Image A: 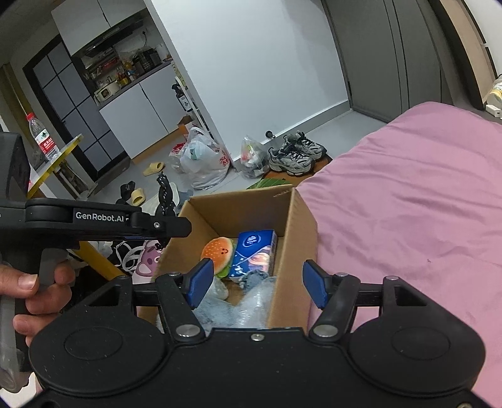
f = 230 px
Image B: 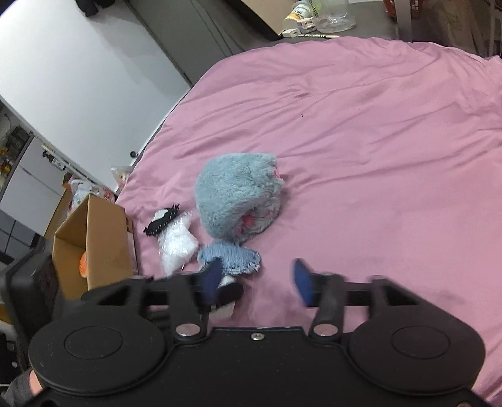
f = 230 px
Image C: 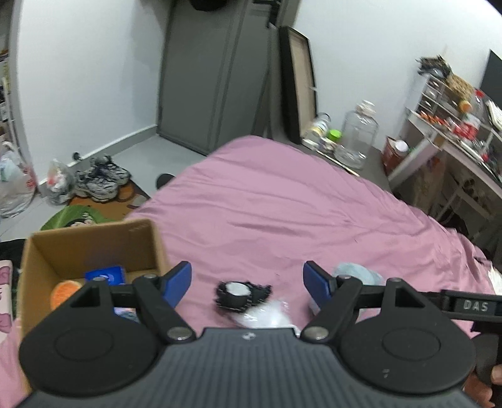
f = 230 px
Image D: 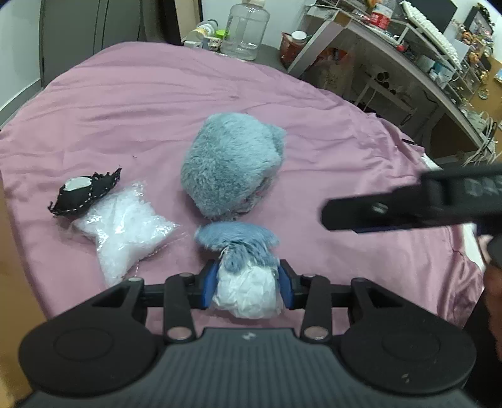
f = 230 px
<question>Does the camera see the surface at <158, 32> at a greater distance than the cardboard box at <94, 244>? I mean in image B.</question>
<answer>yes</answer>
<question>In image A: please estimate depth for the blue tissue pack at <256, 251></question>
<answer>29.4 cm</answer>
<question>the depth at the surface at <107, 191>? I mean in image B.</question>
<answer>120.2 cm</answer>
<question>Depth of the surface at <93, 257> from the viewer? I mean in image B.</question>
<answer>24.5 cm</answer>
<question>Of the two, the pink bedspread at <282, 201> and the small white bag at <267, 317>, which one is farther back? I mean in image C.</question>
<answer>the pink bedspread</answer>
